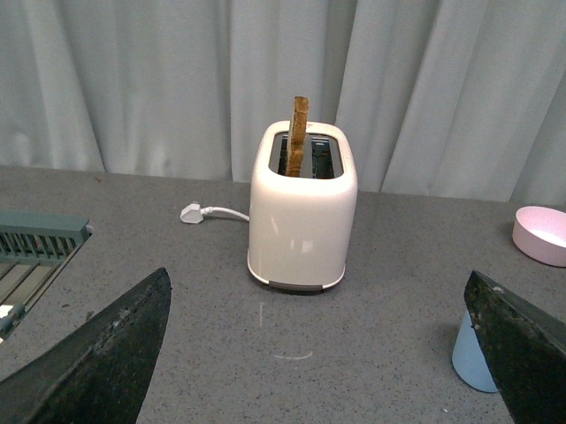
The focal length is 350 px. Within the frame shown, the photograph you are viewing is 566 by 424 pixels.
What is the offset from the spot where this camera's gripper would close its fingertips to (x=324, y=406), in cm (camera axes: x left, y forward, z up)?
(-3.2, 25.1, -17.2)

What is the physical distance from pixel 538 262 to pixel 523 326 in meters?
0.602

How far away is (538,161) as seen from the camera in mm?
681

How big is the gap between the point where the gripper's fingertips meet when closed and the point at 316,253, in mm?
335

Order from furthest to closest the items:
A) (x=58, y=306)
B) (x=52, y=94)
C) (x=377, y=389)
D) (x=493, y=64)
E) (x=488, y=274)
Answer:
(x=52, y=94)
(x=493, y=64)
(x=488, y=274)
(x=58, y=306)
(x=377, y=389)

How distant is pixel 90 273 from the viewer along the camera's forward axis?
49.3cm

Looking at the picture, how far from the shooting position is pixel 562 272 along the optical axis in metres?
0.545

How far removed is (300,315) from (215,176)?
399 mm

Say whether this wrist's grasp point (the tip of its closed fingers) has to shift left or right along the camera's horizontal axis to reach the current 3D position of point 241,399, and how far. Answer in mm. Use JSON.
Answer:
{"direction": "left", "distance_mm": 51}

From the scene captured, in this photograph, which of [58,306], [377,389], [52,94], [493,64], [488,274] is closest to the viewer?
[377,389]

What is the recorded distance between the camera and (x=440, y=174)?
2.280 feet

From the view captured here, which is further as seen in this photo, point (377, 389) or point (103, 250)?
point (103, 250)

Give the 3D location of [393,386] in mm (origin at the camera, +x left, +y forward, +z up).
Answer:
(-118, 374, -181)

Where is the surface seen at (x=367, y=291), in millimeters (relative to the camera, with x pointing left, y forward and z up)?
(-118, 490, -103)

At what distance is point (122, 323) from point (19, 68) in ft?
2.557

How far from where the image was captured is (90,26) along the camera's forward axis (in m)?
0.599

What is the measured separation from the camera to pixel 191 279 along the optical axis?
1.610 feet

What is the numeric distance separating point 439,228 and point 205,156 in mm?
469

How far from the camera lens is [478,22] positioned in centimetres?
53.5

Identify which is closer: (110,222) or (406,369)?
(406,369)

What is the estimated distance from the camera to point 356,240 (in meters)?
0.589

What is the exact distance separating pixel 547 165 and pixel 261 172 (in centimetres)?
60.7

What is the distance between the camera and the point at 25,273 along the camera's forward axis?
0.553m

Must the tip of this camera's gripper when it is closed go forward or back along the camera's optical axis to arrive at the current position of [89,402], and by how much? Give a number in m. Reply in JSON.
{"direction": "back", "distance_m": 0.037}

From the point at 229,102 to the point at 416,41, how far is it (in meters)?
0.338

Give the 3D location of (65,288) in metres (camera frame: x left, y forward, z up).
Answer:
(0.290, 0.467, -0.095)

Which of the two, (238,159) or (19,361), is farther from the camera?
(238,159)
